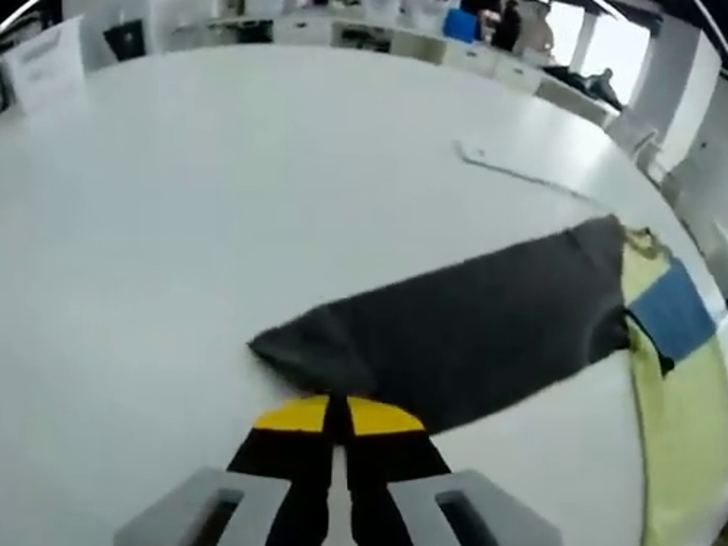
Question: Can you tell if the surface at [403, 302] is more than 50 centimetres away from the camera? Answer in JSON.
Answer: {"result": false}

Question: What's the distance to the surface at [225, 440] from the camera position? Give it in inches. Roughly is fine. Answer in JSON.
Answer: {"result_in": 5}

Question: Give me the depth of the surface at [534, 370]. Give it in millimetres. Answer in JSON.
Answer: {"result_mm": 172}

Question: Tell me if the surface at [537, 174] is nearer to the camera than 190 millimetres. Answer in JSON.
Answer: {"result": false}

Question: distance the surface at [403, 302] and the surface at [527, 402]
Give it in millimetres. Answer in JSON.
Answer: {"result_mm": 103}

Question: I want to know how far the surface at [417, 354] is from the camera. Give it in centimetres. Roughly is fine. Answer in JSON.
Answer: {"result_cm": 17}

